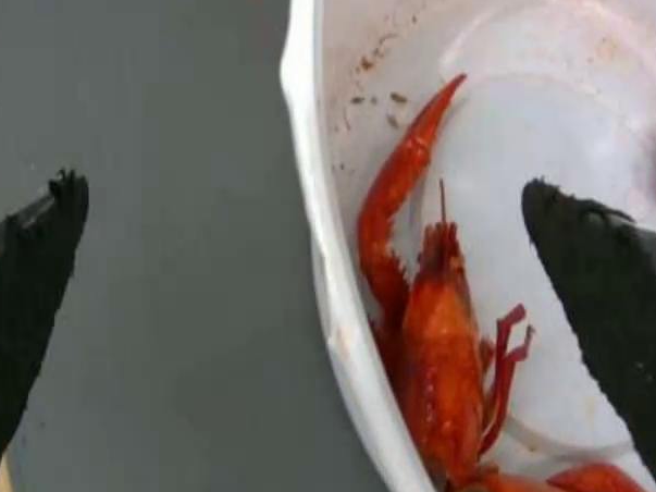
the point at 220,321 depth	18 cm.
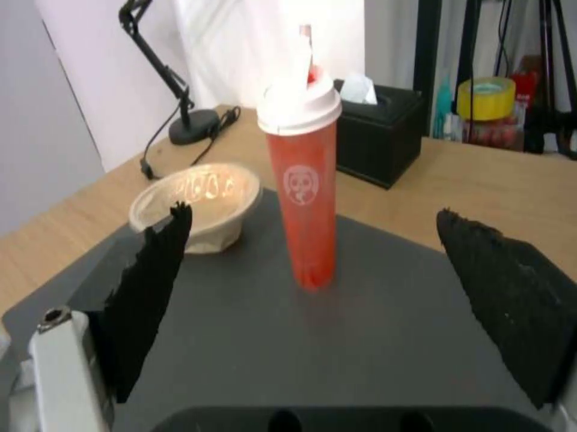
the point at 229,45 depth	90 cm.
